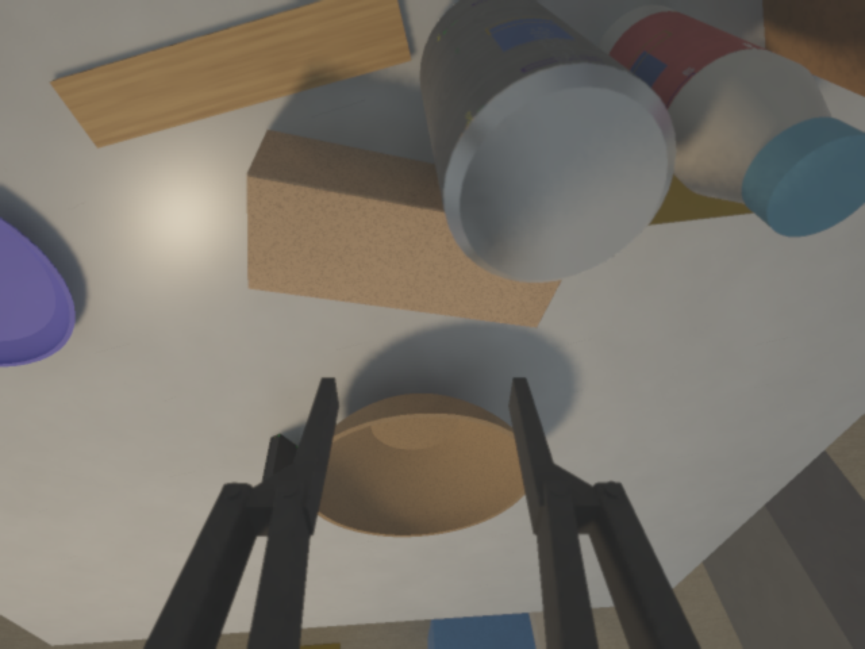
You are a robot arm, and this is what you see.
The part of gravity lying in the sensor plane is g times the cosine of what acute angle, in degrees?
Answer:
47°
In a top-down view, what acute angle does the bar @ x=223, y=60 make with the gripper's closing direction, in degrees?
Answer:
14°
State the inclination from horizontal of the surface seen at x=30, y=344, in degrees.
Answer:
33°
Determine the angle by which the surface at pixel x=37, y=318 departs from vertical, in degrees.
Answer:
90°
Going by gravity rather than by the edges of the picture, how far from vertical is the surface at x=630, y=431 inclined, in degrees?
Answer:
90°
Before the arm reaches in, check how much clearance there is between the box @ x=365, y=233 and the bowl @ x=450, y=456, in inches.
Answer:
2.9 in
